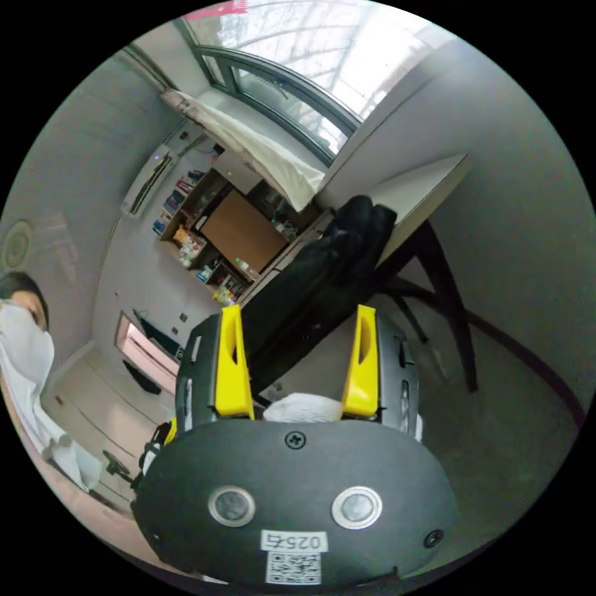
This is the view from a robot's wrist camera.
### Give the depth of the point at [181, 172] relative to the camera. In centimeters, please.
153.6 cm

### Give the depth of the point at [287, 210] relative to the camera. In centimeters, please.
156.6 cm

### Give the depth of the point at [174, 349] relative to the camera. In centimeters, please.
244.3 cm

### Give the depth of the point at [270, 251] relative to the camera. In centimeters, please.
166.5 cm

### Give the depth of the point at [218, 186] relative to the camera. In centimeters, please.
157.8 cm

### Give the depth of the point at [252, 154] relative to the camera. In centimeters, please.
101.6 cm

